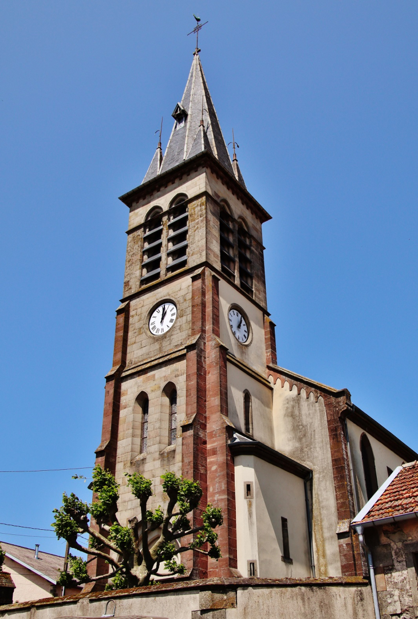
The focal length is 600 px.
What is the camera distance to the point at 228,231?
31328 millimetres

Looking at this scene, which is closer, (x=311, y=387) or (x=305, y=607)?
(x=305, y=607)

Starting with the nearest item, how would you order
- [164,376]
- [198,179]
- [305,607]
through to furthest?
[305,607], [164,376], [198,179]

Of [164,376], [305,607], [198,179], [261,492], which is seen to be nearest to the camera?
[305,607]

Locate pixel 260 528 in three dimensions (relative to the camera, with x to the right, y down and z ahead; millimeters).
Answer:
(1731, 7398, 20422)

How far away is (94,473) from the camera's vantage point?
17281 mm

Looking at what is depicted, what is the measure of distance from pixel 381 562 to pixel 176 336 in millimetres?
14502

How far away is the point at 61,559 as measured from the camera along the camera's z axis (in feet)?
133

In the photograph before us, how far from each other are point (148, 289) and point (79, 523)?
47.1ft

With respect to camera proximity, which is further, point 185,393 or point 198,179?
point 198,179

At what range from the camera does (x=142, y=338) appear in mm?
27688

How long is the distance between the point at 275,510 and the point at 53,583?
1379 cm

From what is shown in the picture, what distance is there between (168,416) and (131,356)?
13.9 feet

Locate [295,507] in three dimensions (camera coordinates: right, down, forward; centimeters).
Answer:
(325, 745, 2278)

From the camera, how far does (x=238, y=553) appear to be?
20047 mm

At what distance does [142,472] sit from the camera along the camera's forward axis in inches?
928

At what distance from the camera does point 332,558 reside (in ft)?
71.5

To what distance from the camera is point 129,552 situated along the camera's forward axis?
16219 millimetres

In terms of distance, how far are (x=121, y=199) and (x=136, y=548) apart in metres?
22.2

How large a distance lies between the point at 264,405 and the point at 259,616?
51.2 feet

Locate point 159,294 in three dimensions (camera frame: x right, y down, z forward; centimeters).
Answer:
(-234, -69, 2855)

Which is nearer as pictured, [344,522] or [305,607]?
[305,607]

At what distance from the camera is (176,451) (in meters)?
22.9
